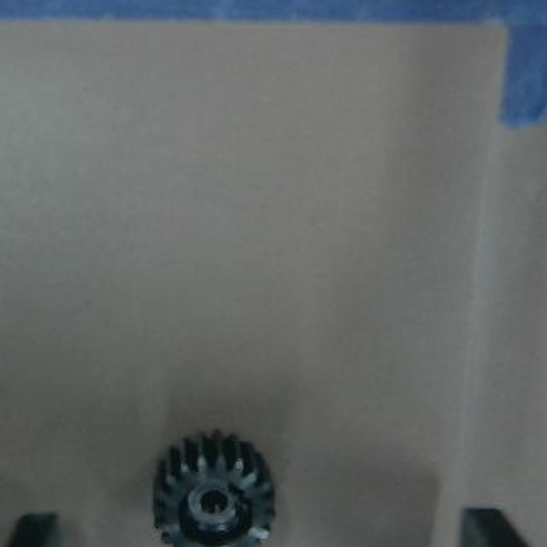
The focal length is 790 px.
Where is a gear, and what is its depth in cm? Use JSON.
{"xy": [212, 484], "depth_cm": 14.4}
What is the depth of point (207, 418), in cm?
14.6
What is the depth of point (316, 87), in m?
0.132
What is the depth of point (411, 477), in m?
0.151
